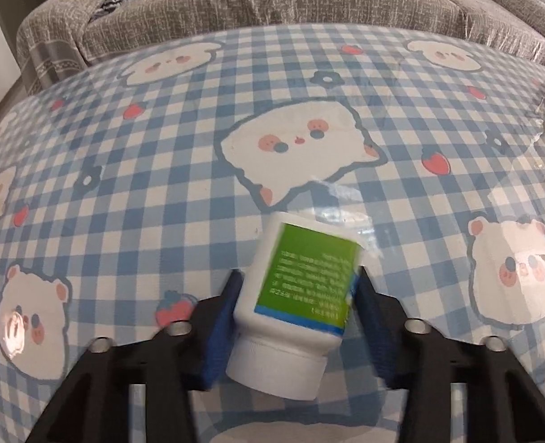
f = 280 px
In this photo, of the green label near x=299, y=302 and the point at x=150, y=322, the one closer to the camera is the green label near x=299, y=302.
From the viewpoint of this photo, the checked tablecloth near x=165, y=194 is 166 millimeters away.
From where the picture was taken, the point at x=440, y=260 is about 134 millimeters away.
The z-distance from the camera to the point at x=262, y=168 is 170 millimeters.
